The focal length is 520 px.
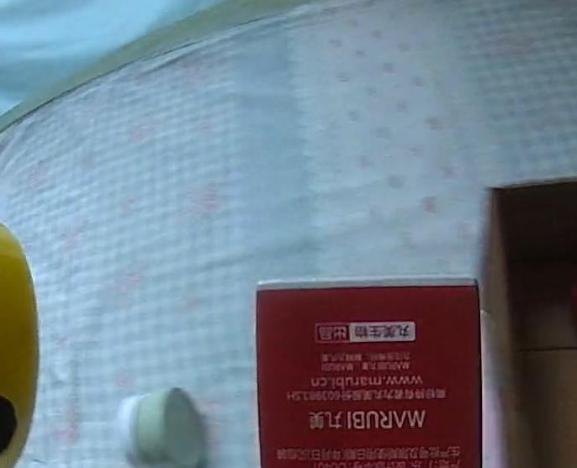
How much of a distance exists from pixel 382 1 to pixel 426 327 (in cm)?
59.1

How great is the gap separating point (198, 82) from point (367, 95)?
0.710ft

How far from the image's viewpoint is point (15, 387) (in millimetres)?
112

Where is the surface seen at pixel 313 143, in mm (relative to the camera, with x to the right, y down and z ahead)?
(22, -91, 509)

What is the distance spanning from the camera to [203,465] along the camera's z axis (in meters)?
0.39

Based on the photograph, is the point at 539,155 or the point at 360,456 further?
the point at 539,155

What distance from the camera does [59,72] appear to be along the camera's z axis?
3.275ft

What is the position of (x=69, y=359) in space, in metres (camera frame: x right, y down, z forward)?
(-0.230, 0.115, 0.491)

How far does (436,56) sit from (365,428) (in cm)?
50.9

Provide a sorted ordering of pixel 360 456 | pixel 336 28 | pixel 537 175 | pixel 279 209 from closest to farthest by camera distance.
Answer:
pixel 360 456 → pixel 537 175 → pixel 279 209 → pixel 336 28

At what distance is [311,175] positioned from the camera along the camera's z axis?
0.49 metres

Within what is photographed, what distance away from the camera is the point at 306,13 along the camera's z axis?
0.61 metres

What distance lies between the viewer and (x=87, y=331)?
0.50 metres

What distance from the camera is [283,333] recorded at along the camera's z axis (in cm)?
8.8

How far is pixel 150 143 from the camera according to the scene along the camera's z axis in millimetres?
592

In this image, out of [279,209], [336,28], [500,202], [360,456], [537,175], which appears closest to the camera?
[360,456]

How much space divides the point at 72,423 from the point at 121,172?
28.5cm

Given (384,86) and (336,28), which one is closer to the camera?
(384,86)

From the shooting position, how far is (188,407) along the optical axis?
39.9 cm

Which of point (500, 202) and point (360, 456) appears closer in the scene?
point (360, 456)

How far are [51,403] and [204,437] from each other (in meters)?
0.19

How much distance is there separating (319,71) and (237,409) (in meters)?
0.36

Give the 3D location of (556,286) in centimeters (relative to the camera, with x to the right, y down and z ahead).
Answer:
(20.3, 3.2, 35.6)
